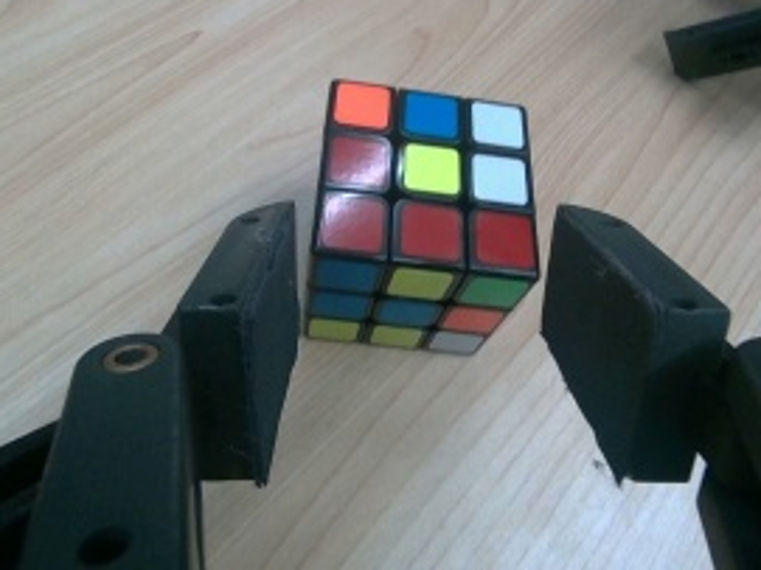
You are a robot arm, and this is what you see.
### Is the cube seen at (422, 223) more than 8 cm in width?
Nope.

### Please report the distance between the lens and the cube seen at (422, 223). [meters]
The camera is separated from the cube seen at (422, 223) by 0.150 m.

